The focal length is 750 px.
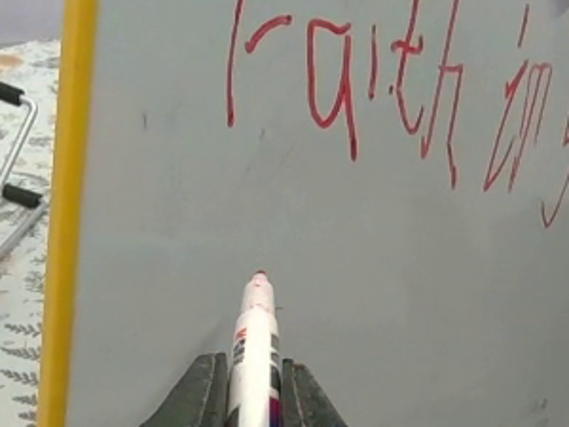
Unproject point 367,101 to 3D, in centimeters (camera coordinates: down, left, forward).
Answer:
(-3.4, -2.6, 23.6)

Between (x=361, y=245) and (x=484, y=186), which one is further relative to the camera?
(x=484, y=186)

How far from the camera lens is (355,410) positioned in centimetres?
26.8

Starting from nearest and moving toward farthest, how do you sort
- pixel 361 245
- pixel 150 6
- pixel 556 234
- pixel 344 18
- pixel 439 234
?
pixel 150 6 < pixel 344 18 < pixel 361 245 < pixel 439 234 < pixel 556 234

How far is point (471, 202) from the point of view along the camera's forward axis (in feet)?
0.937

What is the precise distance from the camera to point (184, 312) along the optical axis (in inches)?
8.11

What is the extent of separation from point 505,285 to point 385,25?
0.135 metres

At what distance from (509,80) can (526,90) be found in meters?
0.013

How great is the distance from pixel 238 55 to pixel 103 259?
64 mm

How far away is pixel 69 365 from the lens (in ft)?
0.608

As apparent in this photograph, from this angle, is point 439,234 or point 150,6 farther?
point 439,234

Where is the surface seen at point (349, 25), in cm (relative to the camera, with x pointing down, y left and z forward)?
(-5.5, -1.9, 22.5)

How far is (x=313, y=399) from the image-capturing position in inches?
4.51

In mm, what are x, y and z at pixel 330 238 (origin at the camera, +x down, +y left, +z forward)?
(8, -15, 239)

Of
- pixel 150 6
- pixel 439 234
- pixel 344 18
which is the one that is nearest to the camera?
pixel 150 6

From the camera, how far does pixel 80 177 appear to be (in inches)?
6.98

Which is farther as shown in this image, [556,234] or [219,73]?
[556,234]

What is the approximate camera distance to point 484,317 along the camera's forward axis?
1.025 ft

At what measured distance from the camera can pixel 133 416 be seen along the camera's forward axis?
0.662 ft

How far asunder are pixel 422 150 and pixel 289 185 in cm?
6.0

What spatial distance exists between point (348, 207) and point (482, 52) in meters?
0.078

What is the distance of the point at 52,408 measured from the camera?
7.30 inches

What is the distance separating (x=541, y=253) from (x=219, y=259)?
0.177m
